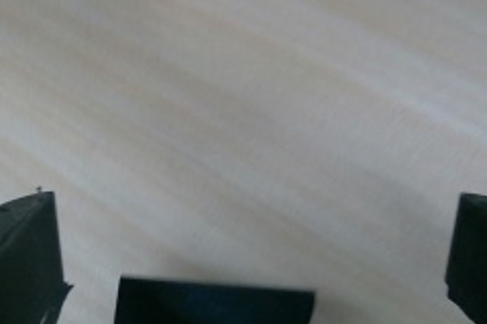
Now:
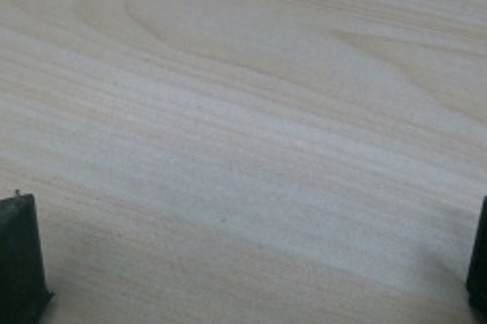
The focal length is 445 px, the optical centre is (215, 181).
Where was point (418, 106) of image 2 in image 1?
out of view
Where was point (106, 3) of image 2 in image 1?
out of view
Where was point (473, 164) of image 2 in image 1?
out of view
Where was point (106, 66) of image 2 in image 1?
out of view
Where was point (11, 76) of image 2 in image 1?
out of view
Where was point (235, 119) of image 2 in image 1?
out of view
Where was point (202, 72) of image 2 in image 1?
out of view
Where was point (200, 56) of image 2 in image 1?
out of view
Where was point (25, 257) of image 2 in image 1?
on the gripper
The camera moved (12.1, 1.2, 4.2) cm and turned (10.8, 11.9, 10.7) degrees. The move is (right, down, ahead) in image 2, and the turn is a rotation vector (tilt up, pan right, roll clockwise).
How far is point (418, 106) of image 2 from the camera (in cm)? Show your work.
In image 1: out of view, so can't triangulate
Depth by eye ~ 11.8 cm
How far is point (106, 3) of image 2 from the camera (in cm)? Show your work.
In image 1: out of view, so can't triangulate
Depth by eye ~ 13.7 cm
